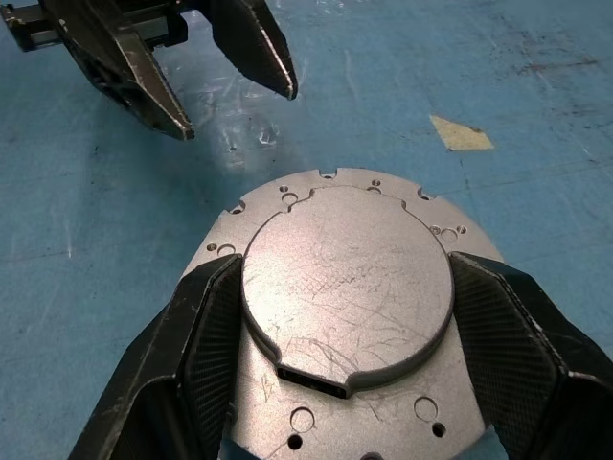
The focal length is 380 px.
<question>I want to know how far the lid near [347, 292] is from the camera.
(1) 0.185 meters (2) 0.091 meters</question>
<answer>2</answer>
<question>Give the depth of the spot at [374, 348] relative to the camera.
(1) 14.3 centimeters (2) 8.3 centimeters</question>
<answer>2</answer>
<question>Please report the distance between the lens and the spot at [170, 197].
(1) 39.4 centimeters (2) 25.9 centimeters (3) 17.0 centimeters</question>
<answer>3</answer>
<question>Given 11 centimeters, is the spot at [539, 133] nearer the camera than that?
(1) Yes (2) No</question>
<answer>2</answer>
